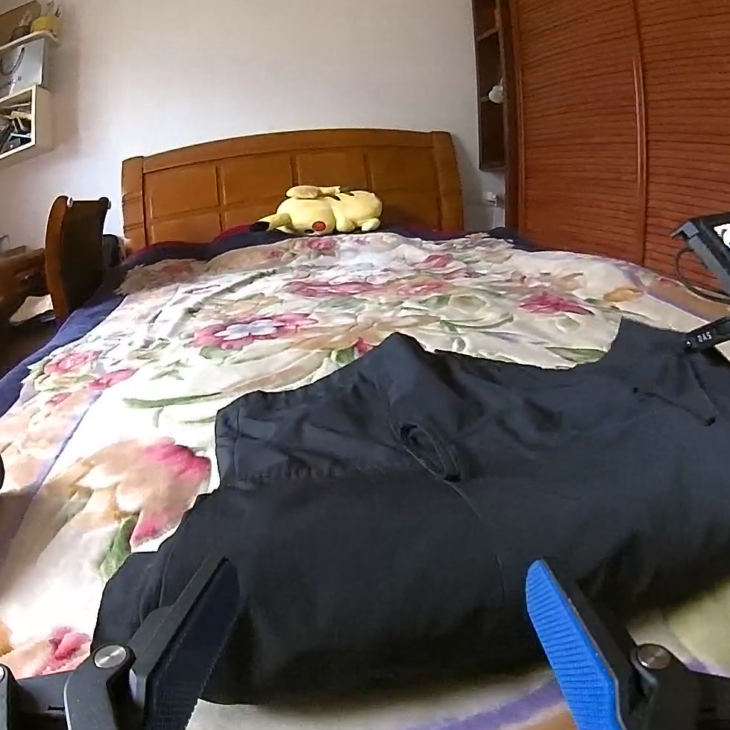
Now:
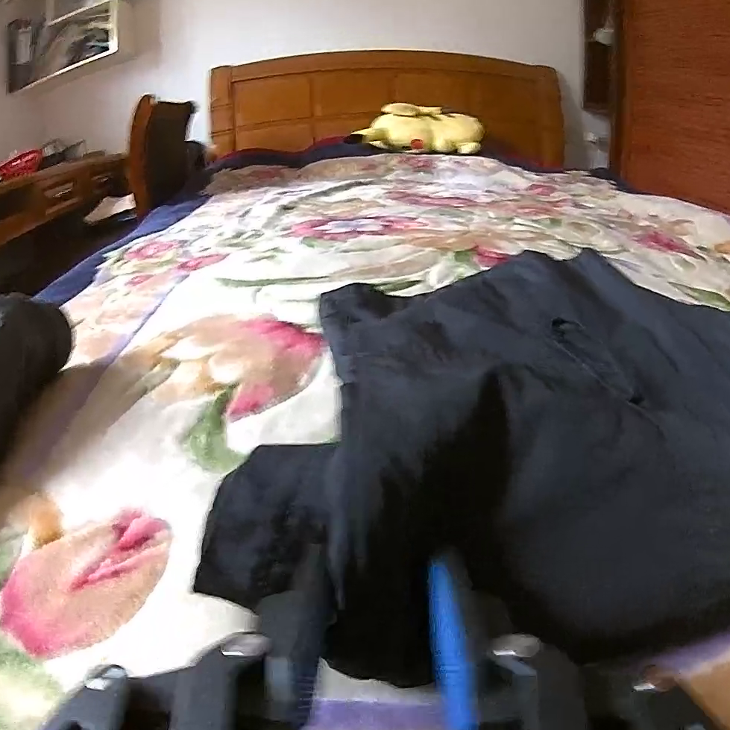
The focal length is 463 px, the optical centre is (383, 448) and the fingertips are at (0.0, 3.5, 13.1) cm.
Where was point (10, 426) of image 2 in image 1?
out of view
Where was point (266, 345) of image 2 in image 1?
[163, 472]
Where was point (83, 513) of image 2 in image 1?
[25, 631]
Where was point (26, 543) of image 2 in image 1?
out of view
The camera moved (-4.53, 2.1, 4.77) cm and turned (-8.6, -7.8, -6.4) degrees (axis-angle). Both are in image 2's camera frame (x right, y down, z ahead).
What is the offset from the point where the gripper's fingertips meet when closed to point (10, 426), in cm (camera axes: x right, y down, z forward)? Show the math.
Match in image 1: out of view, so can't triangulate
Estimated depth ≈ 22.6 cm
Right of the camera ≈ -24.0 cm
Down from the camera ≈ -1.5 cm
Offset = (right, down, depth) − fingertips = (-24.0, -1.5, 22.6) − (0.0, 3.5, 13.1) = (-24.0, -5.0, 9.5) cm
Between the fingers? no
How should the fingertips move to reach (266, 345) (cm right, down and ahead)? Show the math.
Match in image 1: (163, 472)
Lens distortion: too large to triangulate
Estimated depth ≈ 31.4 cm
Right of the camera ≈ -8.2 cm
Down from the camera ≈ -7.3 cm
Offset = (right, down, depth) − fingertips = (-8.2, -7.3, 31.4) − (0.0, 3.5, 13.1) = (-8.2, -10.8, 18.3) cm
Between the fingers? no
